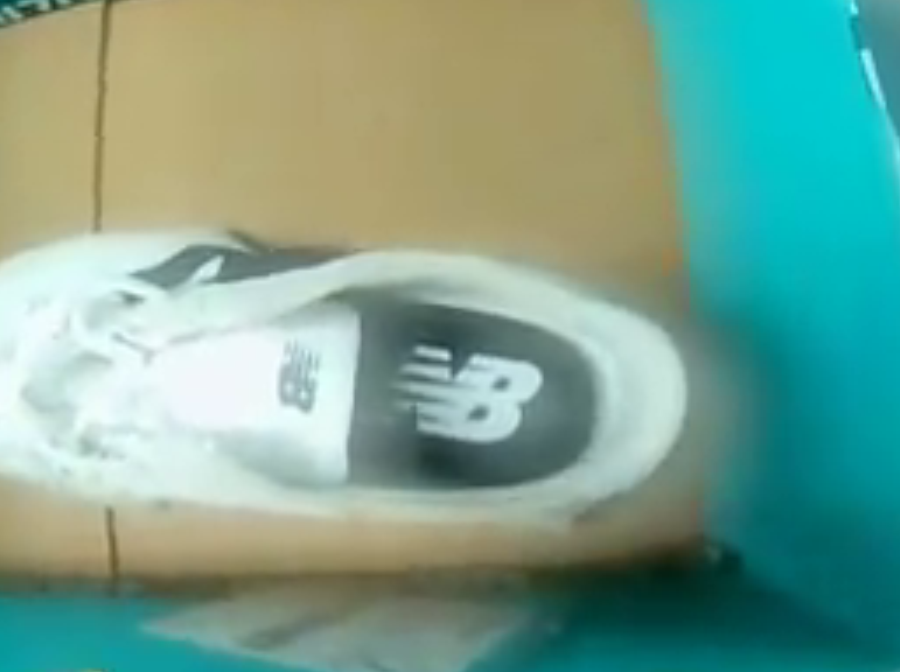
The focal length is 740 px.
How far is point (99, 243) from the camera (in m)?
0.265
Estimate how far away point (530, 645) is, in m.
0.194
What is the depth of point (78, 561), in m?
0.303
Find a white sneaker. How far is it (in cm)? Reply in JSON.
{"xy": [187, 365], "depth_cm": 21.4}
